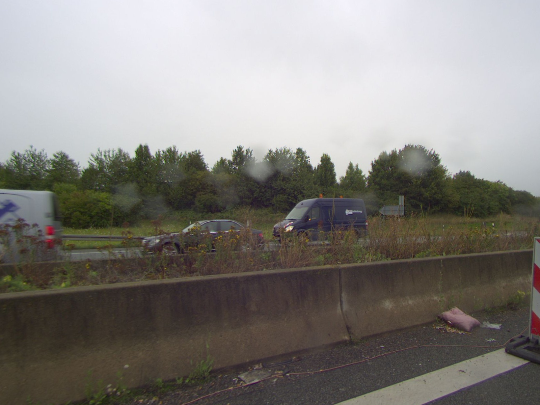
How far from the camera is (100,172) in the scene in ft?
199

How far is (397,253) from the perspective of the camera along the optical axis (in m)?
5.29

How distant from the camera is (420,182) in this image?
5431 centimetres

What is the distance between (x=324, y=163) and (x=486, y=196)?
26787 millimetres

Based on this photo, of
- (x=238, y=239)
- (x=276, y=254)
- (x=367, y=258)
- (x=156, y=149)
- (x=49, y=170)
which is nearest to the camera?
(x=238, y=239)

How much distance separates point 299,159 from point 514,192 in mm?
36862

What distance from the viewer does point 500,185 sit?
187ft

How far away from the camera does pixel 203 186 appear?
55057 mm

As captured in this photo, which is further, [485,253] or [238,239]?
[485,253]

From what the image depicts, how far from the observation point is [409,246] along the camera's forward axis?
16.8ft

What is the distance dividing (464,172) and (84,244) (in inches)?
2555

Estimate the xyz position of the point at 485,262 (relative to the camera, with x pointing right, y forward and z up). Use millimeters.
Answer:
(3416, 5269, -911)

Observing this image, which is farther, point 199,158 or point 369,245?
point 199,158

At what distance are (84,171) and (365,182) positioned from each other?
155 feet

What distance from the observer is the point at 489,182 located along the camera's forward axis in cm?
5773

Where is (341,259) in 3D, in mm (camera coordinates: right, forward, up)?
(1034, 4844, -795)

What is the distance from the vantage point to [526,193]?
191 ft

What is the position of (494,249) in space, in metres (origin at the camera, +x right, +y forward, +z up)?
(3.70, 5.48, -0.75)

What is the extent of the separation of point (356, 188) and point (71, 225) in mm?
49917

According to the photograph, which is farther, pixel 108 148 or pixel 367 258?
pixel 108 148

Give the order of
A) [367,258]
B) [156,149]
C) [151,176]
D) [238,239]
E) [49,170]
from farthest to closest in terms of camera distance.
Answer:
1. [49,170]
2. [156,149]
3. [151,176]
4. [367,258]
5. [238,239]

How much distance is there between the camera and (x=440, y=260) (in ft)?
15.5

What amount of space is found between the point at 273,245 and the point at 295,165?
163 feet
